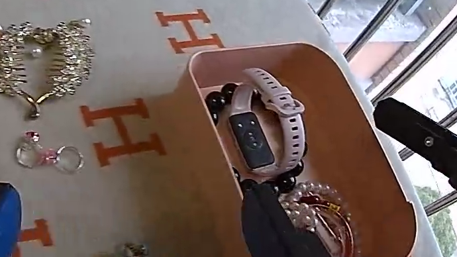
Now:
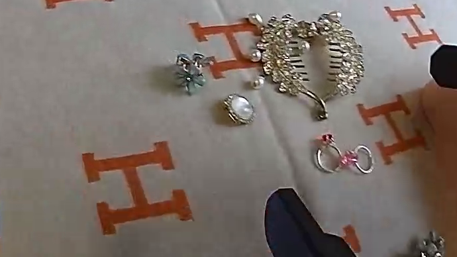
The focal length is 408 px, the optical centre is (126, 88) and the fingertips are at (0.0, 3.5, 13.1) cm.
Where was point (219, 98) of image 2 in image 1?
out of view
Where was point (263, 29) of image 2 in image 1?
[0, 36]
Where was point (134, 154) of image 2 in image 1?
out of view
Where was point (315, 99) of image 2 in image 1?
[28, 99]
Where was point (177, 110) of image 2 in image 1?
out of view
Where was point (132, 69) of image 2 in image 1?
out of view
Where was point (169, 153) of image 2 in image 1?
out of view
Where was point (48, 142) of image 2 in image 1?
out of view
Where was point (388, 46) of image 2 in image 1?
[145, 50]
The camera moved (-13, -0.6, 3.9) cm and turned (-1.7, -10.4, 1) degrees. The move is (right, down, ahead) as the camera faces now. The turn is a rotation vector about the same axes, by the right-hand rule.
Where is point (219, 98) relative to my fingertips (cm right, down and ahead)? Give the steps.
Match in image 1: out of view, so can't triangulate
Depth ≈ 23.2 cm
Right of the camera = (x − centre x) × depth / focal length = (219 − 126) × 23.2 / 408 = 5.3 cm
Down from the camera = (y − centre y) × depth / focal length = (98 − 88) × 23.2 / 408 = 0.6 cm
Offset = (right, down, depth) − fingertips = (5.3, 0.6, 23.2) − (0.0, 3.5, 13.1) = (5.3, -2.9, 10.1) cm
Would the fingertips close on that exact spot? no
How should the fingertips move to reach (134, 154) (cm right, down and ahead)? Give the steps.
Match in image 1: out of view, so can't triangulate
Depth ≈ 21.2 cm
Right of the camera = (x − centre x) × depth / focal length = (134 − 126) × 21.2 / 408 = 0.4 cm
Down from the camera = (y − centre y) × depth / focal length = (154 − 88) × 21.2 / 408 = 3.4 cm
Offset = (right, down, depth) − fingertips = (0.4, 3.4, 21.2) − (0.0, 3.5, 13.1) = (0.4, -0.1, 8.1) cm
Would the fingertips close on that exact spot? no
